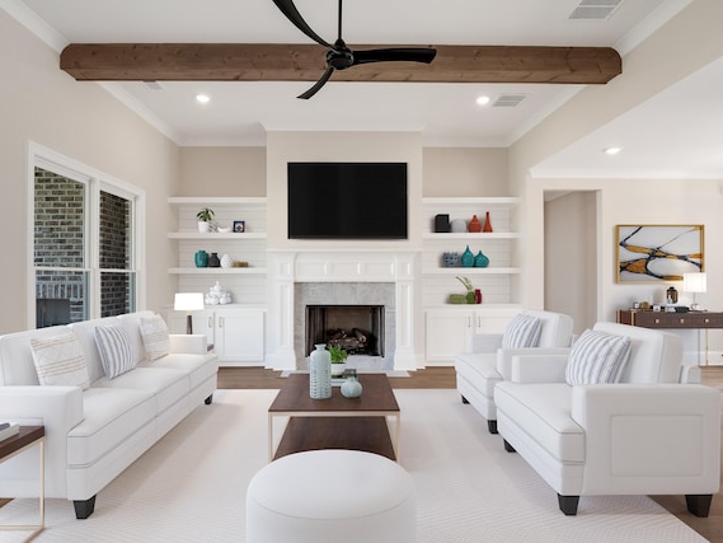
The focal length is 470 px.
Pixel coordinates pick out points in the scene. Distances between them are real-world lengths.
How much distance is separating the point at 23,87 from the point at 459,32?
132 inches

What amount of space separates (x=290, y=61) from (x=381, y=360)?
3.69 metres

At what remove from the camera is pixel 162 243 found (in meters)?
5.98

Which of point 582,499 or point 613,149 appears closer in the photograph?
point 582,499

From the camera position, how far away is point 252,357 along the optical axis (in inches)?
238

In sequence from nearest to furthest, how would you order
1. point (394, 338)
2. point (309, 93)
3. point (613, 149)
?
point (309, 93) < point (613, 149) < point (394, 338)

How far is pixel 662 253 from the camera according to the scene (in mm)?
6320

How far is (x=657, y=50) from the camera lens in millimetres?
3493

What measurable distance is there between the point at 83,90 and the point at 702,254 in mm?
7531

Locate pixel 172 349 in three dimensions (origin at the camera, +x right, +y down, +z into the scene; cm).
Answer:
(-180, 74, 437)

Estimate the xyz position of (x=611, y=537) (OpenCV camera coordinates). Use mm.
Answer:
(1160, 1232, 2192)

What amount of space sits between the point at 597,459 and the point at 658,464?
319 millimetres

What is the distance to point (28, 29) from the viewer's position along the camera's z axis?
345 centimetres

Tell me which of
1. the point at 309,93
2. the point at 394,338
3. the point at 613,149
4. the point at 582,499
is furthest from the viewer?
the point at 394,338

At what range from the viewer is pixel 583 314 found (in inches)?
275

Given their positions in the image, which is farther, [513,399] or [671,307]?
[671,307]

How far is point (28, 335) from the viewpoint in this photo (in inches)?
108

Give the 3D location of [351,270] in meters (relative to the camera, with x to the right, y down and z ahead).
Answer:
(-0.13, -0.02, 5.93)

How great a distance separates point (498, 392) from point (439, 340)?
9.32 ft

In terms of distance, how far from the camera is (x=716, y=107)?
382 cm

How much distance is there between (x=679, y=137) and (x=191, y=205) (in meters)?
5.87

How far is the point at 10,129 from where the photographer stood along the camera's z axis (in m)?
3.29

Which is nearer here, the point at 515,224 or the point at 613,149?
the point at 613,149
